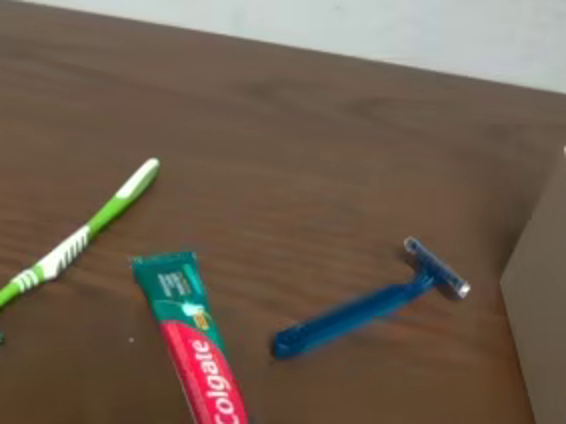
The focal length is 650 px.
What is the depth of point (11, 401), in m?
0.267
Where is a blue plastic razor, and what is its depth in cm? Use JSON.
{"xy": [353, 315], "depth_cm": 32.6}
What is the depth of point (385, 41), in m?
0.598
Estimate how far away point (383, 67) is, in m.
0.601
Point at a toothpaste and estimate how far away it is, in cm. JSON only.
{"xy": [167, 273], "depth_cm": 32.4}
